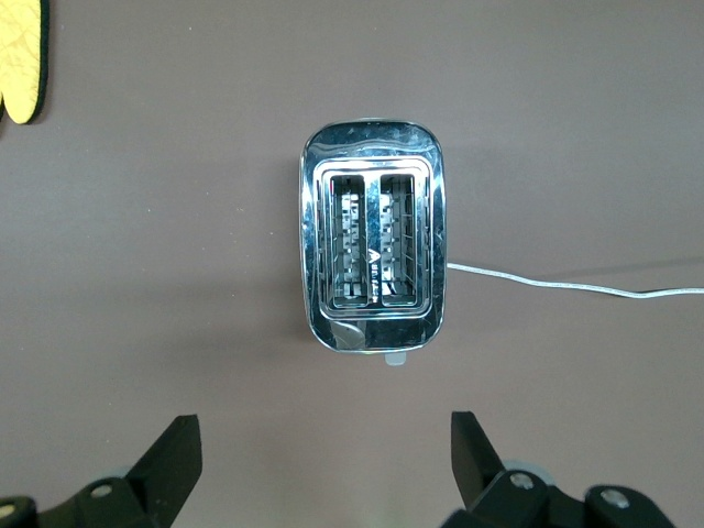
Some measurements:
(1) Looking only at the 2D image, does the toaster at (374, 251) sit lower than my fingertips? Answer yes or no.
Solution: no
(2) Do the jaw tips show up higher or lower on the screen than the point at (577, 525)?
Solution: higher
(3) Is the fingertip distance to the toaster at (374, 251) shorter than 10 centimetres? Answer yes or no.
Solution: no
